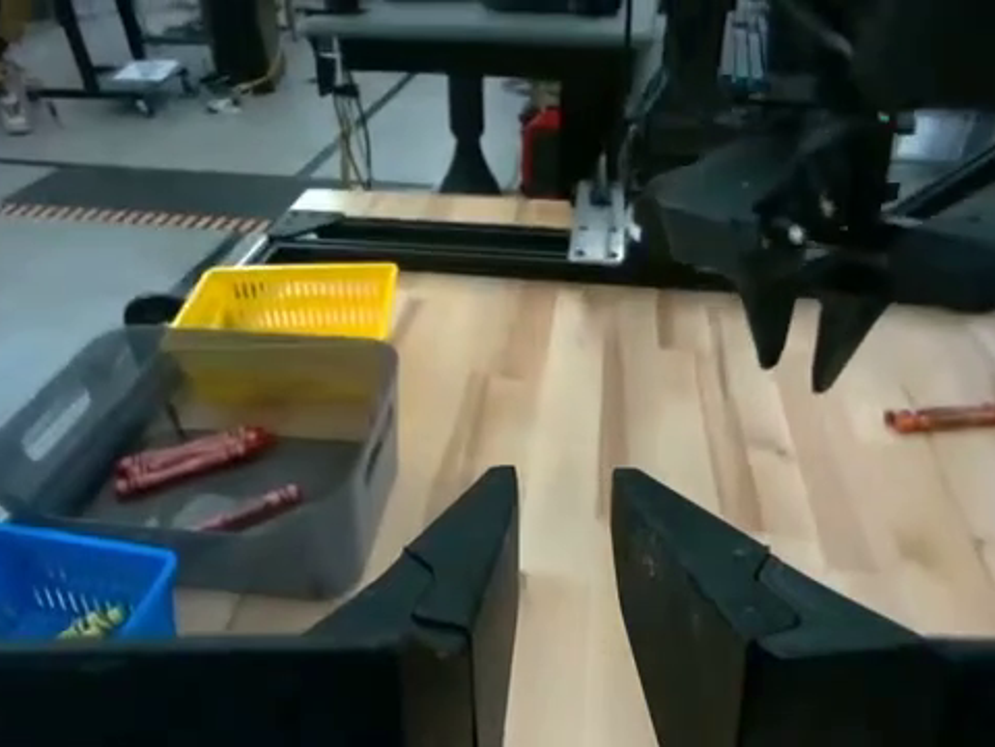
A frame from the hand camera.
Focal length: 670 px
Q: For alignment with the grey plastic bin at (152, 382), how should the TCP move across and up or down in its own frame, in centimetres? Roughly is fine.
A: 25 cm left / 10 cm down
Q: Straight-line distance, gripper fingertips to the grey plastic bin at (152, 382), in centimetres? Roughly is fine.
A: About 42 cm
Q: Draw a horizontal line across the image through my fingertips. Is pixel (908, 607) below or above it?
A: Below
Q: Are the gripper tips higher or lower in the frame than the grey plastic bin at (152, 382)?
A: Lower
